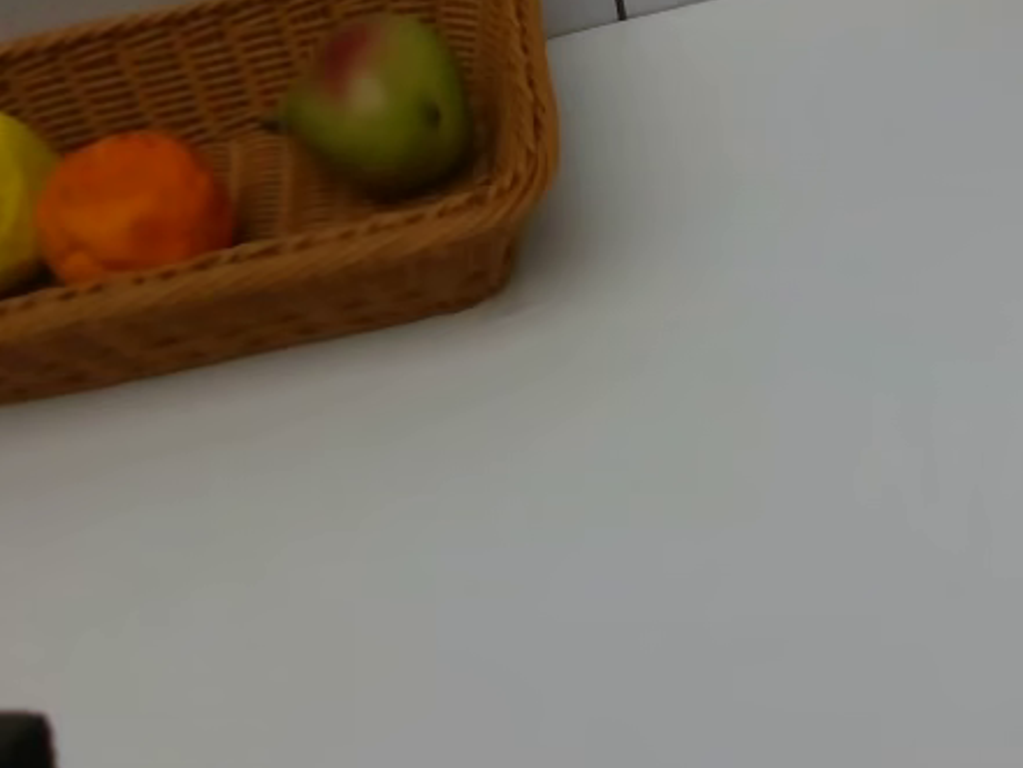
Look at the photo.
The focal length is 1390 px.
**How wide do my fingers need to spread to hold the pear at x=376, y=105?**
2.7 inches.

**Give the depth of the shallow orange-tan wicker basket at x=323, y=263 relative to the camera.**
19.4 inches.

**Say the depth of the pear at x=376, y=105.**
21.5 inches.

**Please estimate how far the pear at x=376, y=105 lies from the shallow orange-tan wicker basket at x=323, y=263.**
3.4 inches.

